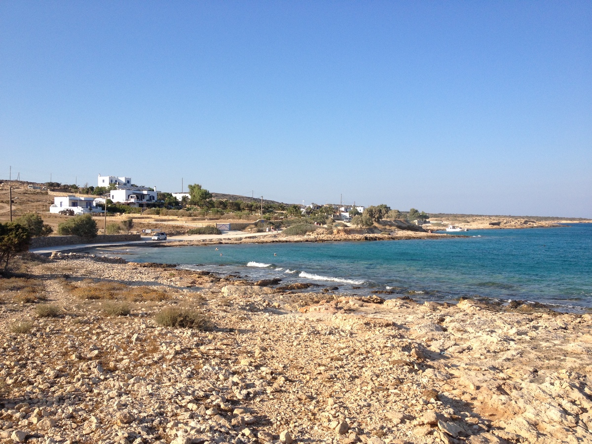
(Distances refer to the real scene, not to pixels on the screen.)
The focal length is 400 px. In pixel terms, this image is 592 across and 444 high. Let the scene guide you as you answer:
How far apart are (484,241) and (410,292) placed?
196 feet

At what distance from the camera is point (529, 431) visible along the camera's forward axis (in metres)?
5.91

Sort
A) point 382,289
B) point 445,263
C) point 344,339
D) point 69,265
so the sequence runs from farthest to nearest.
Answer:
point 445,263 → point 69,265 → point 382,289 → point 344,339

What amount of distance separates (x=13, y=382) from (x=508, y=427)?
8.00 m

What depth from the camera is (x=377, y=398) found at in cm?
688

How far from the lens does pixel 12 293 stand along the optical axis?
1520 centimetres

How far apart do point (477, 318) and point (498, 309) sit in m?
3.58

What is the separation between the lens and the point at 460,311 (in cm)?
1662

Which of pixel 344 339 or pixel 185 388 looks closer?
pixel 185 388

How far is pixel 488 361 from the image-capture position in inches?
362

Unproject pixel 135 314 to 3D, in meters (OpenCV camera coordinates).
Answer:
(-5.05, 2.93, 12.55)

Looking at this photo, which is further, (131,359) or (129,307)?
(129,307)

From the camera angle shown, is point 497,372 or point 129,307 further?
point 129,307

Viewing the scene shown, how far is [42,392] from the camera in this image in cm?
643

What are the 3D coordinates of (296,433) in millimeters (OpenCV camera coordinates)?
(3, 2984, 5617)

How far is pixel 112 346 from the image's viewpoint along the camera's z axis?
8.97 metres

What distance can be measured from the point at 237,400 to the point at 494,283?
76.8 feet

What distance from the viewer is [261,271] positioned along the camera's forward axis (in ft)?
101

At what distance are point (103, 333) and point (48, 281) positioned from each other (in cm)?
1202

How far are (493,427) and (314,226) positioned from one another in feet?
235

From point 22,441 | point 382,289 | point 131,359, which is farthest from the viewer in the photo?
point 382,289

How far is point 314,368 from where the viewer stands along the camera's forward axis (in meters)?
8.32

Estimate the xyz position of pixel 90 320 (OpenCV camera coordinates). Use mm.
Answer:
(-5816, 2786, 11289)
